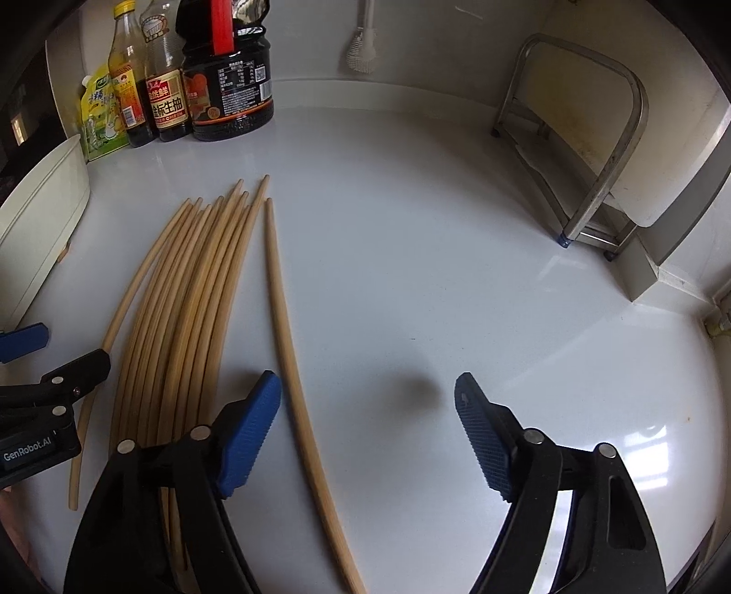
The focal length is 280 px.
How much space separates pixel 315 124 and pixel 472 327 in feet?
0.89

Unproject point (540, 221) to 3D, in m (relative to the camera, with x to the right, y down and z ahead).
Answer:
(0.153, -0.080, 0.205)

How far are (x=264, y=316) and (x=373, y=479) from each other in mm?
93

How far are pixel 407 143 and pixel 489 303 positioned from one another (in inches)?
7.58

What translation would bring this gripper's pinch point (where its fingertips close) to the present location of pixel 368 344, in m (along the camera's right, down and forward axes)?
(0.000, -0.021, 0.005)

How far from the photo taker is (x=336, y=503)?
0.10 meters

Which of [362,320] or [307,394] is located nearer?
[307,394]

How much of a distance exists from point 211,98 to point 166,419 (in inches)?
11.30

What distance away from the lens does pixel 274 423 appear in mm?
111

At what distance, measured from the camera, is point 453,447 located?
0.11m

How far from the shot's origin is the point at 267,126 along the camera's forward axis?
253 millimetres

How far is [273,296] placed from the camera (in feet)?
0.46

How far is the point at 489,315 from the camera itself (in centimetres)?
14.9

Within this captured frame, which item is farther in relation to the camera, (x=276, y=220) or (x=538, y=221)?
(x=538, y=221)

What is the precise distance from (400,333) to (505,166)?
24.5 cm

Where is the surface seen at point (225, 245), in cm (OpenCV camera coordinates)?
(-8.7, -4.1, 15.5)

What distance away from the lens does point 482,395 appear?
3.62 inches

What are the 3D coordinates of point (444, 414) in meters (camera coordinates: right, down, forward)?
(0.035, 0.047, 0.119)

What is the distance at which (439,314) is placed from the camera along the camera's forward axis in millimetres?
146

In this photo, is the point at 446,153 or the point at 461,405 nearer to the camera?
the point at 461,405

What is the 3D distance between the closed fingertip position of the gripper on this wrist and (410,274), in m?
0.07

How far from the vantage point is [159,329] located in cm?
12.1

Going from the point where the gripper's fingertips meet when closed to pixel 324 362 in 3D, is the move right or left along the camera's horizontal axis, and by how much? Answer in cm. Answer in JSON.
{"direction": "left", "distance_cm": 2.1}

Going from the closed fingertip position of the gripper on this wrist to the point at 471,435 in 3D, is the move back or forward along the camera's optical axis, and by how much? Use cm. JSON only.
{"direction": "back", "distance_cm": 3.7}

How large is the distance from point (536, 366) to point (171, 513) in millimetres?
202

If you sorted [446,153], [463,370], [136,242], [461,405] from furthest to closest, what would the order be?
[446,153] > [136,242] > [463,370] > [461,405]

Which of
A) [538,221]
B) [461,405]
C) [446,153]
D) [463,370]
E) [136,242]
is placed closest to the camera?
[461,405]
